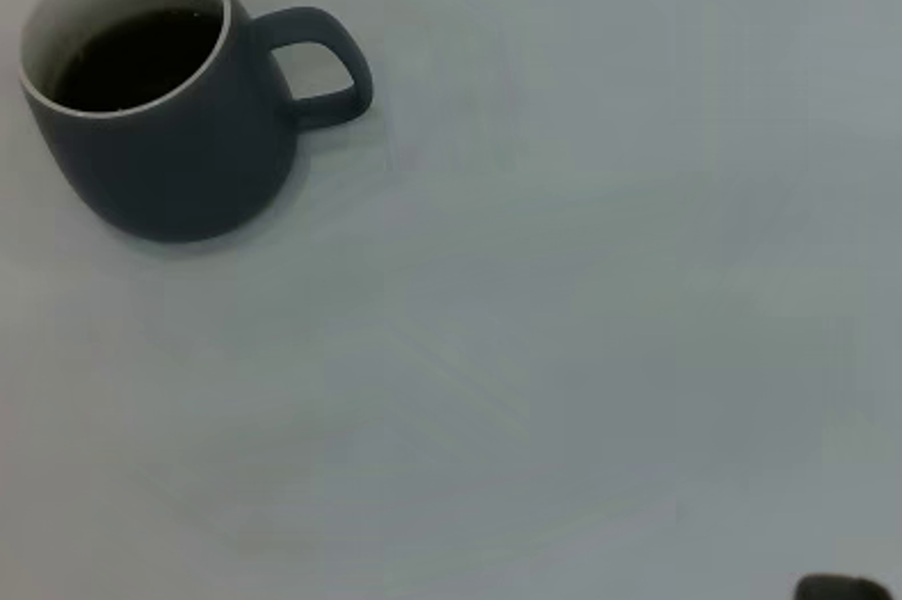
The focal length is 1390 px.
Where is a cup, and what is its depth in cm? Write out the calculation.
Position in the image: (181, 165)
Edge pixels: (69, 182), (246, 13)
Size in the image = sqrt((246 - 69)^2 + (182 - 13)^2) = 245 px
Real size: about 9.4 cm
Distance = focal length * real size / size in the image = 1390 * 9.4 / 245 = 53.3 cm
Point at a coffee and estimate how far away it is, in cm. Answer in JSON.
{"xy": [142, 58], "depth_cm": 57.5}
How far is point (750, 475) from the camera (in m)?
0.485
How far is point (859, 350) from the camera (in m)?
0.503
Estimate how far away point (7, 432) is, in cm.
51.5
